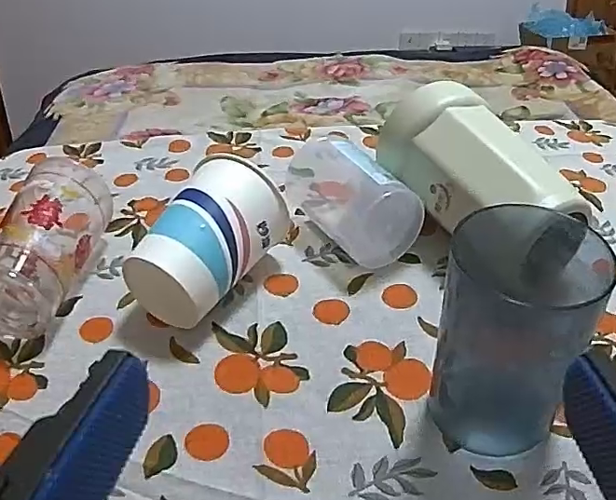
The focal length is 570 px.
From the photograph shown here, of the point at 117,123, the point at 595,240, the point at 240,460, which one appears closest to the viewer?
the point at 595,240

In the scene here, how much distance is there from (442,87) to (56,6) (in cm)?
216.7

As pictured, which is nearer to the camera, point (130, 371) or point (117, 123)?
point (130, 371)

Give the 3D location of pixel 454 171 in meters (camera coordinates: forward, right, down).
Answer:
(0.327, 0.086, -0.046)

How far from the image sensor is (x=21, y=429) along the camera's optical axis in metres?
0.25

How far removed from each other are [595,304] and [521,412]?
0.205ft

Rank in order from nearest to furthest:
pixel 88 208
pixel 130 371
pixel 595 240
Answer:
pixel 130 371
pixel 595 240
pixel 88 208

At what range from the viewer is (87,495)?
88 mm

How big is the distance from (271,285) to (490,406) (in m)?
0.16

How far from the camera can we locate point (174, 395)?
276 mm

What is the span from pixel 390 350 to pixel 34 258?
19.9 centimetres

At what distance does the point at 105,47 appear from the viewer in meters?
2.14

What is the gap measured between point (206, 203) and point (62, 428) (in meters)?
0.23

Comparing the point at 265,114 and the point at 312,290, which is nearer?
the point at 312,290

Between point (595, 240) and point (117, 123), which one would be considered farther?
point (117, 123)

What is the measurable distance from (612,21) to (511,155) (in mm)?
2003

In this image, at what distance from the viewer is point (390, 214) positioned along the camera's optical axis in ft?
1.11

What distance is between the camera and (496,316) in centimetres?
19.1

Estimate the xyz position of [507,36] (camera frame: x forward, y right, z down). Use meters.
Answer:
(2.264, 0.863, -0.926)

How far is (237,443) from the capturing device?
25.2 centimetres

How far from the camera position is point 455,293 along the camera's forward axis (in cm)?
20.6

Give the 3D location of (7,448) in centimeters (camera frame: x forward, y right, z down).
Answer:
(24.2, -14.9, 9.9)

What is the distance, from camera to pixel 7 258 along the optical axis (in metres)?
0.28
